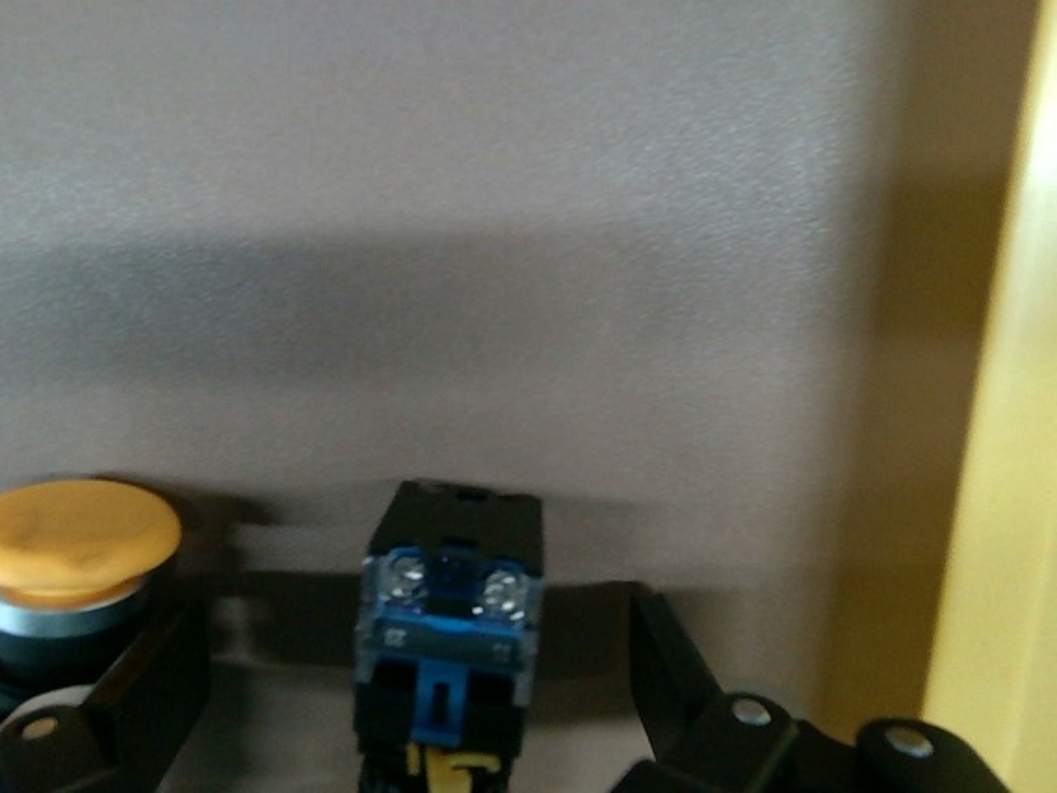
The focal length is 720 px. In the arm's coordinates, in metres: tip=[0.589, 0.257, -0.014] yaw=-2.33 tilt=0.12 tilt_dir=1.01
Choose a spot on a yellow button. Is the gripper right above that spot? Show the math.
Yellow button: pixel (60, 543)
Spot straight below the gripper: (419, 611)
Error right in the picture ~ -0.057 m
Error up in the picture ~ 0.031 m
Picture right, in the arm's axes = (cos(yaw), sin(yaw)) = (cos(-2.33), sin(-2.33)) = (-0.688, -0.725)
Picture up, in the arm's axes = (-sin(yaw), cos(yaw)) = (0.725, -0.688)
Move = error right * picture right + error up * picture up = -0.057 * (-0.688, -0.725) + 0.031 * (0.725, -0.688) = (0.062, 0.020) m
Goal = tip + move = (0.589, 0.257) + (0.062, 0.020) = (0.651, 0.277) m
Distance to move = sqrt(0.062**2 + 0.020**2) = 0.065 m
Lined up (within 0.02 m)? 0.065 >= 0.02, so no
